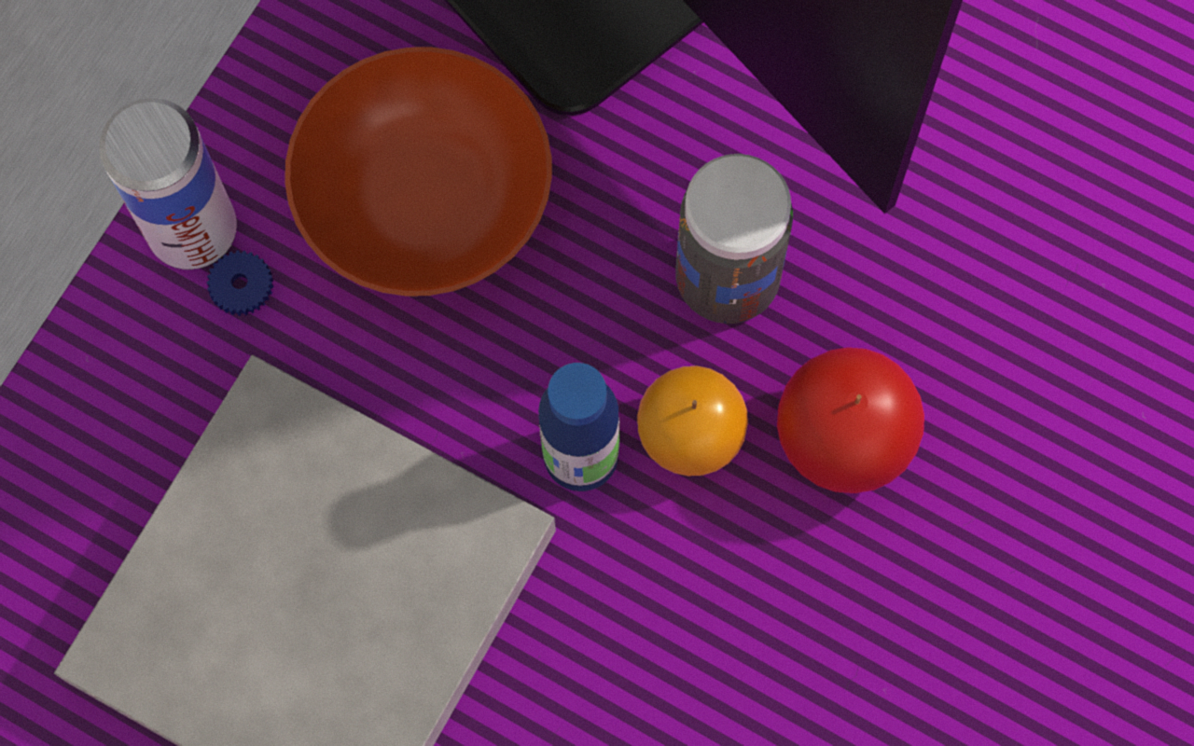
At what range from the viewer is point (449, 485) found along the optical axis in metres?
1.26

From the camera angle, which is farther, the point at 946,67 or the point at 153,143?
the point at 946,67

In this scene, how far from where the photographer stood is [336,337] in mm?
1323

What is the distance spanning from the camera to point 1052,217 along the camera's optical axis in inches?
52.76

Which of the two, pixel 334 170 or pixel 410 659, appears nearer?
pixel 410 659

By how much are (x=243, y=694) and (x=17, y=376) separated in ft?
0.78

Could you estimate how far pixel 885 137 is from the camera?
117.4 cm

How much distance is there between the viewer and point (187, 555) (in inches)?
49.29

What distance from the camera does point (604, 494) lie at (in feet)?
4.25

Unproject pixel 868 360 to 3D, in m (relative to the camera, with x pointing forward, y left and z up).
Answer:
(1.247, -0.148, 0.007)

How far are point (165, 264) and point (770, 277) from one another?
354 mm

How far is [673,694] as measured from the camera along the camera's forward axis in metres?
1.26

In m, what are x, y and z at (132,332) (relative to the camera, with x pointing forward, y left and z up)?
(1.325, 0.268, 0.023)

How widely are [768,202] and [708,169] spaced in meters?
0.04

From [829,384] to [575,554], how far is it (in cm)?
17.4

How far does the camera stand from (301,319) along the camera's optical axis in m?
1.33

